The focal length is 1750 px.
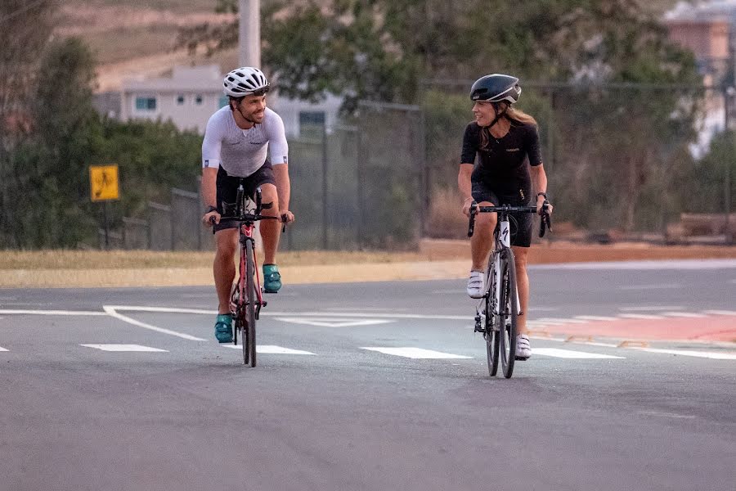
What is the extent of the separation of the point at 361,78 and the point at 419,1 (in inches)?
133

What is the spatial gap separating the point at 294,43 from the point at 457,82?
969 inches

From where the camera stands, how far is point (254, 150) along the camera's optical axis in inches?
452

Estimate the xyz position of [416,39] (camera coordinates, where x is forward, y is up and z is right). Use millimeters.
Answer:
(51688, 6066, 1435)

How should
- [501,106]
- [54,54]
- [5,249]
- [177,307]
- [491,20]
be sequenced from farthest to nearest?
1. [491,20]
2. [54,54]
3. [5,249]
4. [177,307]
5. [501,106]

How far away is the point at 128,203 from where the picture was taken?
139 ft

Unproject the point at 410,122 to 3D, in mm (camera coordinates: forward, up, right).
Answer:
(30328, 2130, 729)

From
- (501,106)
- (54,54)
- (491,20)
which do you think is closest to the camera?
(501,106)

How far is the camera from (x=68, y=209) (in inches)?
1340

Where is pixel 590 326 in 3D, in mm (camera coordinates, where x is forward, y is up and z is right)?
(16875, -776, 2138)

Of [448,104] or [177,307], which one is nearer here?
[177,307]

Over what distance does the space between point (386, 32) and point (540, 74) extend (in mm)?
4687

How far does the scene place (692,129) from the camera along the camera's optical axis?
3048 centimetres

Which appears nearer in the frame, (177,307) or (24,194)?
(177,307)

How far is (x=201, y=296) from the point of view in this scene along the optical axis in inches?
797

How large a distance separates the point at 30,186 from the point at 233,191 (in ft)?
66.3

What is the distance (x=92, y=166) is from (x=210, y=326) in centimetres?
1884

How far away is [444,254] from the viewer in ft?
97.1

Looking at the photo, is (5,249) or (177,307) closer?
(177,307)

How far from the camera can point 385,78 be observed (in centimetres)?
5228

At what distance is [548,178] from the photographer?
99.8ft

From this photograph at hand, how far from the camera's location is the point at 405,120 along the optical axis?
30484 millimetres

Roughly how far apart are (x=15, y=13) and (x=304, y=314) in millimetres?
16595
